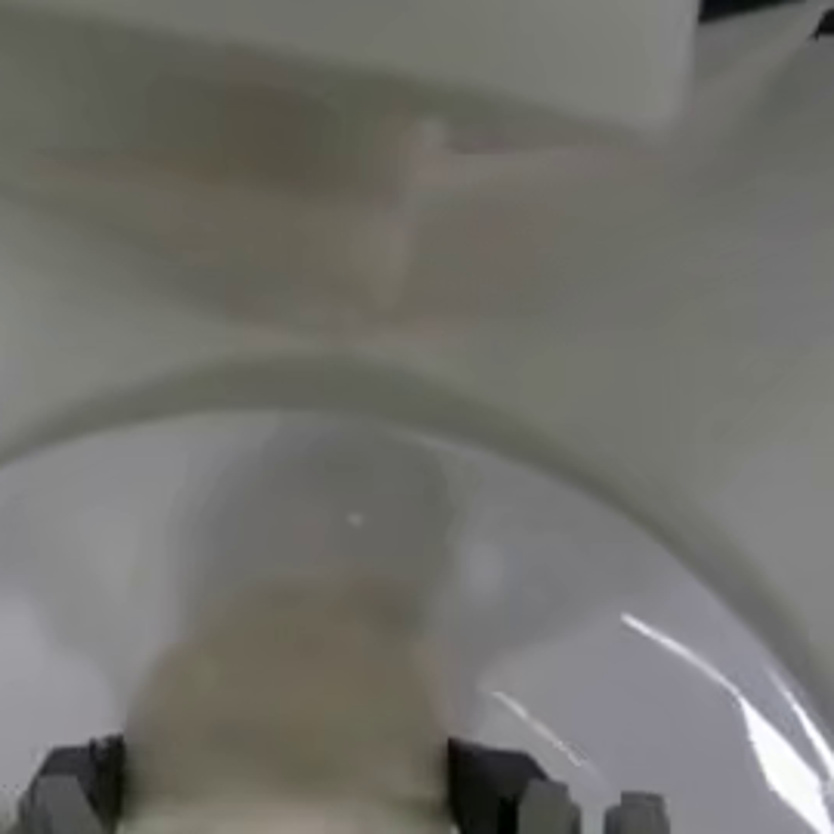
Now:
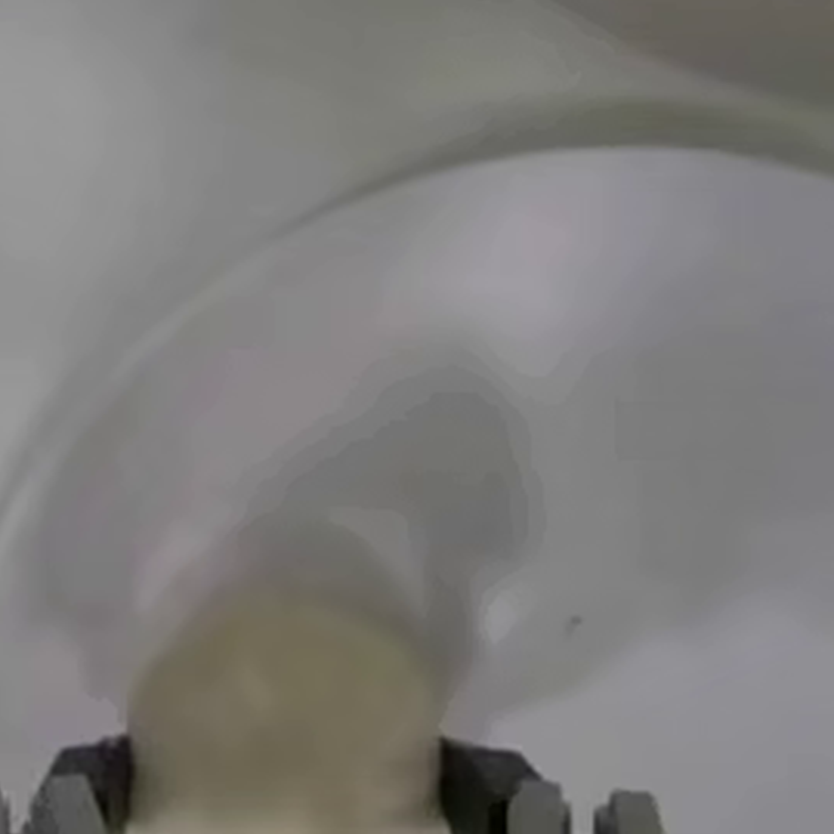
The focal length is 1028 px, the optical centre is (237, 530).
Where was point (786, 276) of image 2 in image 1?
[337, 498]
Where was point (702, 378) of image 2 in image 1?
[287, 597]
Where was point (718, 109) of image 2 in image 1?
[270, 350]
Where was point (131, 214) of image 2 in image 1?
out of view
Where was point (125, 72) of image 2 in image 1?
out of view
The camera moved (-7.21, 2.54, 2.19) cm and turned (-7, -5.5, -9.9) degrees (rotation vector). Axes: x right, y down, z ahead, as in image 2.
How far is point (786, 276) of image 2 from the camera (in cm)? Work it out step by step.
In image 1: (337, 498)
Lens distortion: small
Corrected for the turn = (337, 498) rotated by (7, 5.5, 9.9) degrees = (454, 397)
Shift in x = 454 - 786 = -332 px
Pixels from centre = 454 - 237 = 217 px
Depth = (focal length · move right - pixels from centre · move ahead) / shift = (1028 · (-7.21) - 217 · 2.19) / (-332) = (-7411.88 - 475.23) / (-332) = -7887.11 / (-332) = 23.8 cm
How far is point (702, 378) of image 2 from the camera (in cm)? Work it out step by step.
In image 1: (287, 597)
Lens distortion: small
Corrected for the turn = (287, 597) rotated by (7, 5.5, 9.9) degrees = (385, 488)
Shift in x = 385 - 702 = -317 px
Pixels from centre = 385 - 237 = 148 px
Depth = (focal length · move right - pixels from centre · move ahead) / shift = (1028 · (-7.21) - 148 · 2.19) / (-317) = (-7411.88 - 324.12) / (-317) = -7736 / (-317) = 24.4 cm
